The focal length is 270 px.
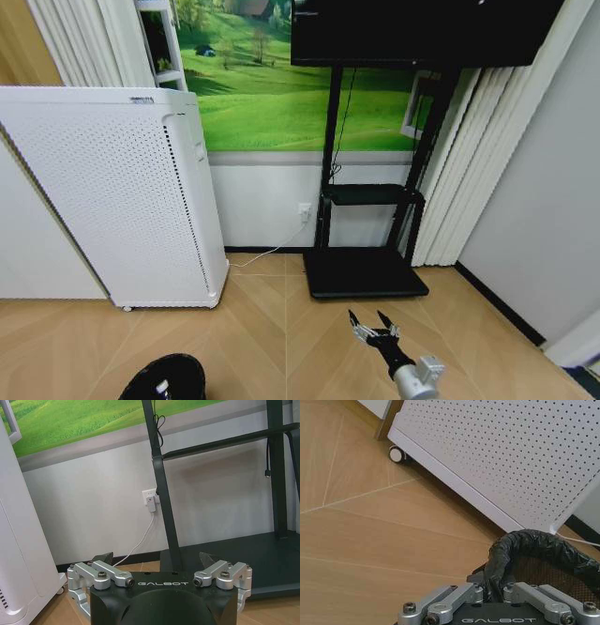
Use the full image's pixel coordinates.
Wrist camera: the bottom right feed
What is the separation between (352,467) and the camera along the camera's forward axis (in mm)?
733

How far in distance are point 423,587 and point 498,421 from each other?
42.9 cm

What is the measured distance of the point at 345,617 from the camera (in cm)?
42.0

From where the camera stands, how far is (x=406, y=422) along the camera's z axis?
787mm

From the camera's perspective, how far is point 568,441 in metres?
0.59

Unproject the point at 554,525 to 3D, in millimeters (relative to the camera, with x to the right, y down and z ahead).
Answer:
(266, 34, 669)

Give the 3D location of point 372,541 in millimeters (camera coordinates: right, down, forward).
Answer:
(-157, 59, 566)

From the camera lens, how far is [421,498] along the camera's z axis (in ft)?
2.54

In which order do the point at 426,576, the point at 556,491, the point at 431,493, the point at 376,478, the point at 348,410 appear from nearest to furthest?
1. the point at 426,576
2. the point at 556,491
3. the point at 376,478
4. the point at 431,493
5. the point at 348,410

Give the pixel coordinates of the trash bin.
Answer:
(557, 548)

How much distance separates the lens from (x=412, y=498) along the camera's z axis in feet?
2.46

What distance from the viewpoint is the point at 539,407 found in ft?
1.98

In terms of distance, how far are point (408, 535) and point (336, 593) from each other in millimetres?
220

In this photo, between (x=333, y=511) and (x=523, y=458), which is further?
(x=523, y=458)

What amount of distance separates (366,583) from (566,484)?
1.583 ft

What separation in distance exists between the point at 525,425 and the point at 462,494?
252 millimetres

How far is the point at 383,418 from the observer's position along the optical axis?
86.0 centimetres

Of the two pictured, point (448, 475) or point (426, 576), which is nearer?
point (426, 576)
